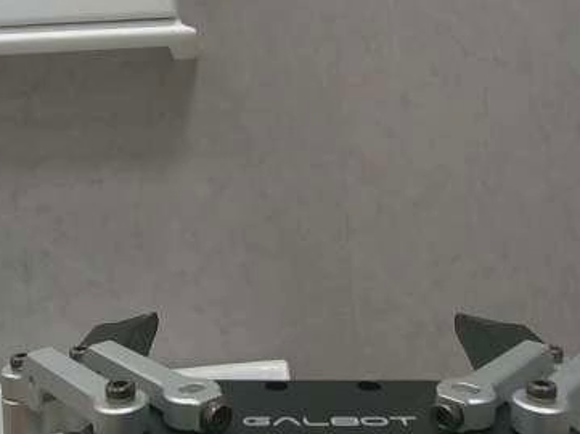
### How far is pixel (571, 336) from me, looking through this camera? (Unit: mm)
799 mm

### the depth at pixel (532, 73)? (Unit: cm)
76.3 cm

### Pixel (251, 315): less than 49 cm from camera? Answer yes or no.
no

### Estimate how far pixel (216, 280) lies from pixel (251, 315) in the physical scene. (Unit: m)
0.060 m

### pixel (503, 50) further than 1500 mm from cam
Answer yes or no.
no

